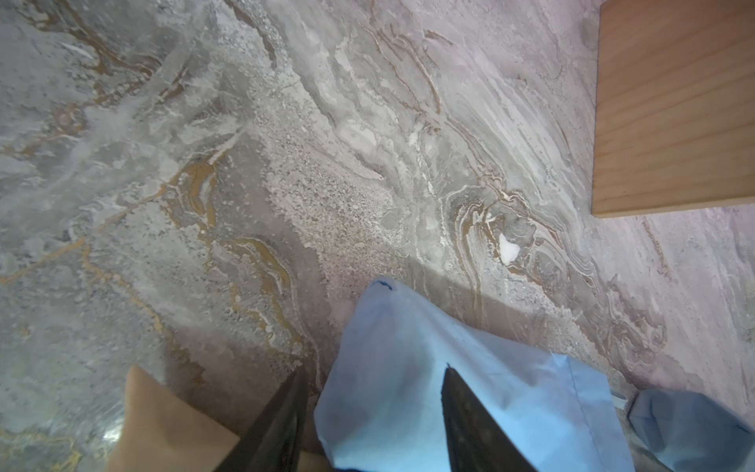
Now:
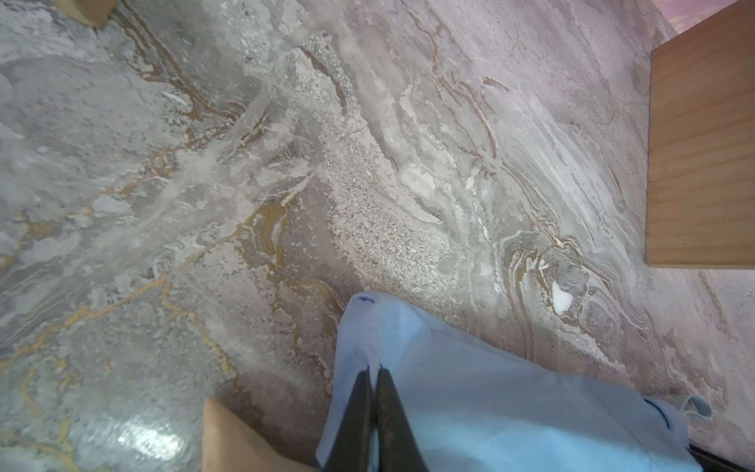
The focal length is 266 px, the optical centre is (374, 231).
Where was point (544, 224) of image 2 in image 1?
[490, 179]
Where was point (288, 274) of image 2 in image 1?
[221, 233]
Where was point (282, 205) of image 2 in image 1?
[210, 164]
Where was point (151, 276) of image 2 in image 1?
[67, 239]
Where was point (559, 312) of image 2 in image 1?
[506, 262]
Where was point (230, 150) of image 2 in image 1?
[147, 107]
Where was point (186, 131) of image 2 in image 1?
[95, 86]
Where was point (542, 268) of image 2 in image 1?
[488, 221]
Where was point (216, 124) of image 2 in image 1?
[128, 78]
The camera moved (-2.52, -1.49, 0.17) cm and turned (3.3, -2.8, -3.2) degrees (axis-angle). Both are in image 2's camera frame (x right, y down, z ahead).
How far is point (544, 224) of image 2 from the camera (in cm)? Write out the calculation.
Match in image 1: (490, 179)
Lens distortion: small
Corrected for the turn = (490, 179) rotated by (-3.3, 2.8, 3.2) degrees = (507, 201)
Shift in x = 507 - 544 = -37 px
Pixels from centre = 507 - 374 = 133 px
Depth = (focal length * move right - pixels from centre * move ahead) / shift = (266 * (-2.52) - 133 * 0.17) / (-37) = (-670.32 - 22.61) / (-37) = -692.93 / (-37) = 18.7 cm
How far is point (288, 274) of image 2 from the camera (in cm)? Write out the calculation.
Match in image 1: (221, 233)
Lens distortion: small
Corrected for the turn = (221, 233) rotated by (-3.3, 2.8, 3.2) degrees = (237, 240)
Shift in x = 237 - 288 = -51 px
Pixels from centre = 237 - 374 = -137 px
Depth = (focal length * move right - pixels from centre * move ahead) / shift = (266 * (-2.52) - (-137) * 0.17) / (-51) = (-670.32 - (-23.29)) / (-51) = -647.03 / (-51) = 12.7 cm
